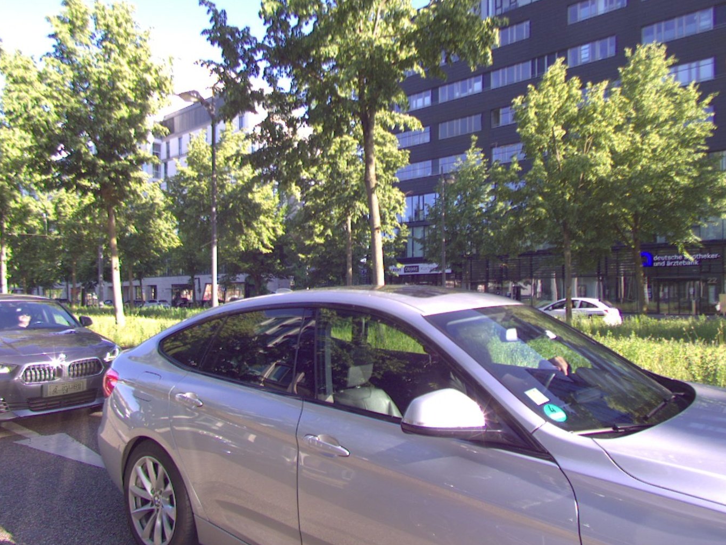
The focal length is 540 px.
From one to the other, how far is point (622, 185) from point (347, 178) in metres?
10.8

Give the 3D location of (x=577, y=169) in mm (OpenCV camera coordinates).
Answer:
(6850, -3190, 17685)

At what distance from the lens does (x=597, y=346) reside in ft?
9.36

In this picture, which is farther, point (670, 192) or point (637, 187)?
point (670, 192)

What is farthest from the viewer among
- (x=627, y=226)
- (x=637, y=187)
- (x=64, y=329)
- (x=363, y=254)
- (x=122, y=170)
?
(x=363, y=254)

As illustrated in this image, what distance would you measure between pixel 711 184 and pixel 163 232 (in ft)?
107

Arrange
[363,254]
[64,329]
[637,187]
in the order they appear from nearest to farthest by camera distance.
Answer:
[64,329]
[637,187]
[363,254]

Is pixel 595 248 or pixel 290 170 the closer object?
pixel 290 170

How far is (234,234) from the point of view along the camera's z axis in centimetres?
2988

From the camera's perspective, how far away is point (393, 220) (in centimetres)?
2769

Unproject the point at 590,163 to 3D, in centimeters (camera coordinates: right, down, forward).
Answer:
(743, -346, 1813)

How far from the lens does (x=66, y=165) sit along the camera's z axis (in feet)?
52.3

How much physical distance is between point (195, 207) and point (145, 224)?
29.8ft

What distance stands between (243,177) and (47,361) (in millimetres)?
27229

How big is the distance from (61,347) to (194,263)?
153 ft

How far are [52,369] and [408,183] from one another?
159 ft

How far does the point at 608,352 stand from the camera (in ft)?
9.09

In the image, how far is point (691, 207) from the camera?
25.4 meters

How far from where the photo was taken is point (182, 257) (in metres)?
50.2

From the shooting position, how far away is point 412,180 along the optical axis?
173 ft

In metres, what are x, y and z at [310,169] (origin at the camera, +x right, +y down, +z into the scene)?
(-1.09, -2.03, 10.97)

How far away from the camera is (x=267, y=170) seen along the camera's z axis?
1168 cm

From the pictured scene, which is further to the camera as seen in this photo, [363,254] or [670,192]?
[363,254]
